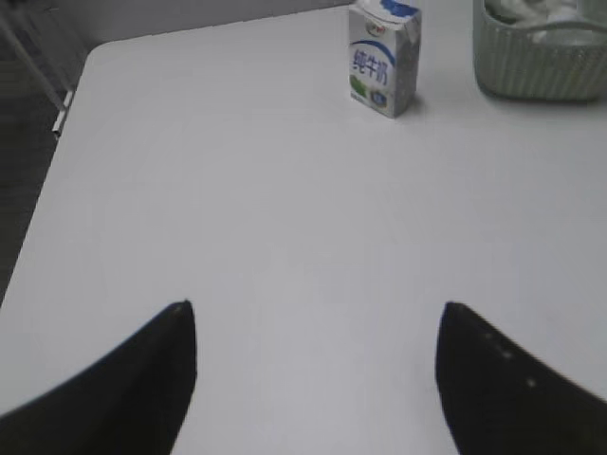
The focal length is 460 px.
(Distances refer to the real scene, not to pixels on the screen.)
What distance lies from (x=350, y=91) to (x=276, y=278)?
24.7 cm

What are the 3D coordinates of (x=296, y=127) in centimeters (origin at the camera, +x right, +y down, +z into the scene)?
(-1.1, -9.3, 50.0)

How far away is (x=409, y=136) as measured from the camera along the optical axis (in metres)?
0.478

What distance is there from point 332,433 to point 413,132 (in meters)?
0.300

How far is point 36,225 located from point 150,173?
0.114 m

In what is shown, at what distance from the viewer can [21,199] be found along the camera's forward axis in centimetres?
134.5

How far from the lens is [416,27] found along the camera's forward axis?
16.50 inches

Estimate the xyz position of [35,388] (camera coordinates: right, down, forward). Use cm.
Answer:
(-20.2, 13.0, 35.0)

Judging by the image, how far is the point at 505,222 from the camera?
40.5cm

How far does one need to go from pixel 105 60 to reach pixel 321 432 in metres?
0.516

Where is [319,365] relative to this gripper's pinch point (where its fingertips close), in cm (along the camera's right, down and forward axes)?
(0.7, 8.0, 22.7)

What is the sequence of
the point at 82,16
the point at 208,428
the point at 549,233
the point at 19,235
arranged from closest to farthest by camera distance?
1. the point at 208,428
2. the point at 549,233
3. the point at 82,16
4. the point at 19,235

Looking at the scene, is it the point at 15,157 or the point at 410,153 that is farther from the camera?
the point at 15,157

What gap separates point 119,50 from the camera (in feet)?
1.988

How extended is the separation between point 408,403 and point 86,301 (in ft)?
0.882

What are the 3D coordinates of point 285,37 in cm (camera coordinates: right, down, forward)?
(-2.6, -22.6, 59.7)

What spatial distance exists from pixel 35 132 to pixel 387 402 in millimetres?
1556

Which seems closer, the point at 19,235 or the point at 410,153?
the point at 410,153

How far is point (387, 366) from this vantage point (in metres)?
0.343

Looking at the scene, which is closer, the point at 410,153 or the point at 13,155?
the point at 410,153

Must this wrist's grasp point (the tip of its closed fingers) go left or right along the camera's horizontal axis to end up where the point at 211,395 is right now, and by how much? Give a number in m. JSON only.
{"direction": "left", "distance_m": 0.071}

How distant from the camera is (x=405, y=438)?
1.030ft

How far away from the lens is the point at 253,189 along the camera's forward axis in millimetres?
453

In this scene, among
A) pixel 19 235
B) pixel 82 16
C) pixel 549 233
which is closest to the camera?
pixel 549 233

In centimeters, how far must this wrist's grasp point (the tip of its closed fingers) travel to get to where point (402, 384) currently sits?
24.2

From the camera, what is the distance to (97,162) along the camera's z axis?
1.604ft

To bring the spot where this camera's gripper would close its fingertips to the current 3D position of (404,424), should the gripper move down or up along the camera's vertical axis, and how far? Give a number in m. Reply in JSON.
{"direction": "down", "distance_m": 0.111}
